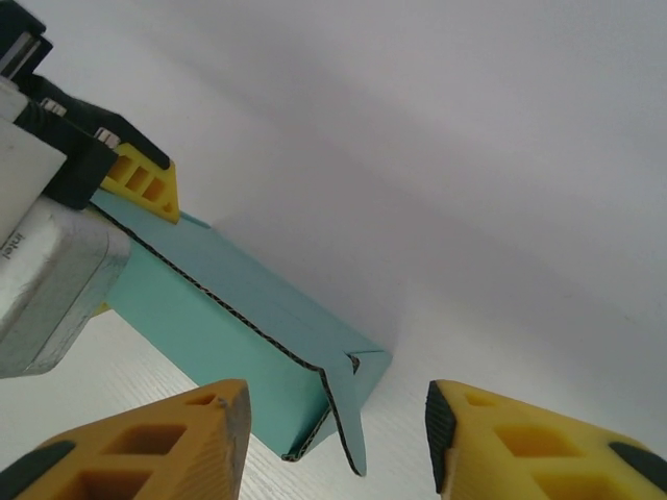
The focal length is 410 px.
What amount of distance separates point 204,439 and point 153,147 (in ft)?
0.513

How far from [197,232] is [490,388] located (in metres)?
0.186

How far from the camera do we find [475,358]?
22.3 cm

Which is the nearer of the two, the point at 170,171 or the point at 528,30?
the point at 170,171

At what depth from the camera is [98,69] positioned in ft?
1.145

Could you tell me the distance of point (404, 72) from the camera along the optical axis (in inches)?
11.04

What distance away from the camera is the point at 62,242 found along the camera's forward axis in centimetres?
9.7

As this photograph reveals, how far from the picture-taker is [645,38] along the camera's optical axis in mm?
249

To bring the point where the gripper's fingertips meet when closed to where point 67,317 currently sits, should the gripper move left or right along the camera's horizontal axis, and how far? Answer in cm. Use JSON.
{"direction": "left", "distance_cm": 7.5}

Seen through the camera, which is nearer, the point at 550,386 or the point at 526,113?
the point at 550,386

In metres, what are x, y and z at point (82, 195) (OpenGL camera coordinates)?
(-0.065, 0.014, -0.103)

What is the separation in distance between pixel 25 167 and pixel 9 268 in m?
0.024

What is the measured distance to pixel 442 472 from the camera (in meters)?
0.083

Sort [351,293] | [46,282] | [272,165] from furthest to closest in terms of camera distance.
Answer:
[272,165], [351,293], [46,282]

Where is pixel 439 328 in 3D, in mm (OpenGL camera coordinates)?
(59, -45, -231)

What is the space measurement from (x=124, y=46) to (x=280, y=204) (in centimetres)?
21.9

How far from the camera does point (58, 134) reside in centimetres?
9.6

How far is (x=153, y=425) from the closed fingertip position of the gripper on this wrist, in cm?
4.0

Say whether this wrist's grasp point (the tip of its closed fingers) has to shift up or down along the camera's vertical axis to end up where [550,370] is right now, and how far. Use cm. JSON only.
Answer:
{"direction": "down", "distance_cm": 2.8}

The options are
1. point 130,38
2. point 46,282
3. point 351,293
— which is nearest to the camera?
point 46,282

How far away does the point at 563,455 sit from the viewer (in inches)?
2.47

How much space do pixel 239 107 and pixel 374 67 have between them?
10.4 cm

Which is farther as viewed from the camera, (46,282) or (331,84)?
(331,84)

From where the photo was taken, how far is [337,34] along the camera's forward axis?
30.1 centimetres

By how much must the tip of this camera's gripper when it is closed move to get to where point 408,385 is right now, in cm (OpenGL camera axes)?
(3.9, -4.1, -13.3)

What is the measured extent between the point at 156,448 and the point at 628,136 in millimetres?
280

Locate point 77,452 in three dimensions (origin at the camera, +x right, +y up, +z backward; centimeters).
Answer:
(-4.0, -3.1, -6.2)
